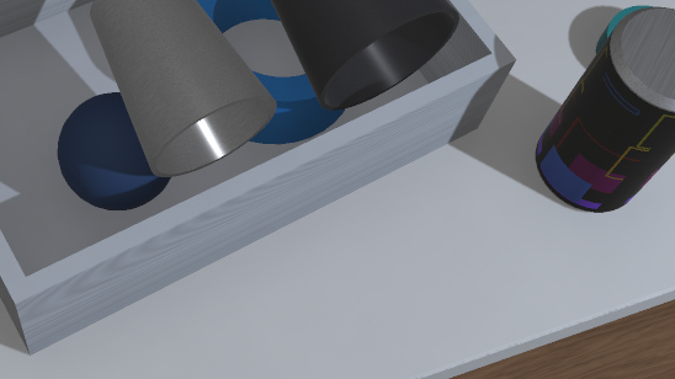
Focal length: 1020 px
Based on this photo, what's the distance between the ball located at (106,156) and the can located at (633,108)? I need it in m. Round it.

I get 0.27 metres.

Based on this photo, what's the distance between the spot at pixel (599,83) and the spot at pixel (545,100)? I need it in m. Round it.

I get 0.11 metres.

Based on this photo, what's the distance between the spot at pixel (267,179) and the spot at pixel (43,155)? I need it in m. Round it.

I get 0.15 metres.

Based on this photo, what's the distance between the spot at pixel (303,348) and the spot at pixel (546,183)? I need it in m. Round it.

I get 0.18 metres.

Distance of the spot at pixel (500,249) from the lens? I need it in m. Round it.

Looks like 0.61 metres.

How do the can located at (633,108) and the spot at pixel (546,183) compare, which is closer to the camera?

The can located at (633,108), by the look of it.

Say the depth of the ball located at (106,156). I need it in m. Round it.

The depth is 0.52 metres.

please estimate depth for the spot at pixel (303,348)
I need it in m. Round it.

Approximately 0.56 metres.

